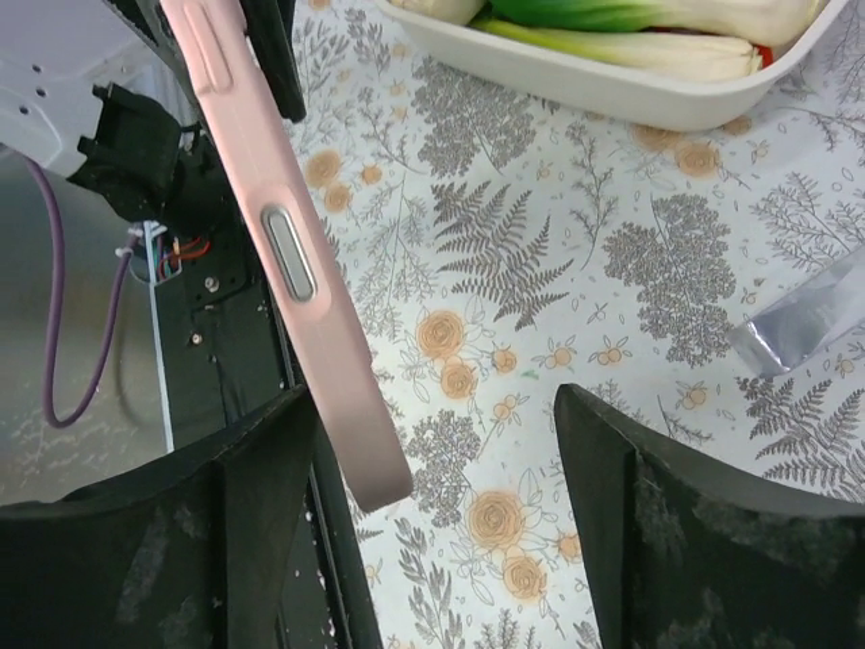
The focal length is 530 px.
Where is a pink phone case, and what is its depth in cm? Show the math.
Location: (230, 84)
Endpoints: (259, 258), (324, 233)
Span in pixels = √((324 - 259)² + (258 - 233)²) = 70 px
True span ≈ 1.3 cm
Depth = focal length × true span / span in pixels = 530 × 1.3 / 70 = 9.8 cm
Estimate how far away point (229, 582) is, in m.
0.09
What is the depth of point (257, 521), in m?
0.10
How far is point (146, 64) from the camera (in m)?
0.65
